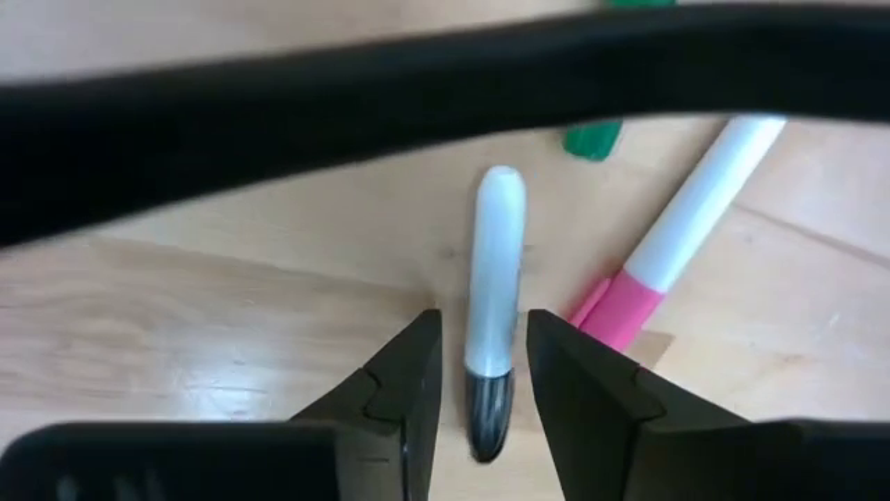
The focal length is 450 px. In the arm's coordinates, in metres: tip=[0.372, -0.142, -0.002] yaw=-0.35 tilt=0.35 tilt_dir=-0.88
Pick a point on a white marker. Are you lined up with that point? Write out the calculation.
White marker: pixel (492, 301)
Going straight down, the gripper lands at: (489, 333)
Error right in the picture ≈ 0.001 m
Error up in the picture ≈ 0.010 m
Picture right, in the arm's axes = (cos(yaw), sin(yaw)) = (cos(-0.35), sin(-0.35)) = (0.939, -0.343)
Picture up, in the arm's axes = (-sin(yaw), cos(yaw)) = (0.343, 0.939)
Move = error right · picture right + error up · picture up = 0.001 · (0.939, -0.343) + 0.010 · (0.343, 0.939) = (0.004, 0.009) m
Goal = tip + move = (0.372, -0.142) + (0.004, 0.009) = (0.376, -0.133) m
Distance to move = √(0.004² + 0.009²) = 0.010 m
Lined up (within 0.02 m)? 0.010 < 0.02, so yes
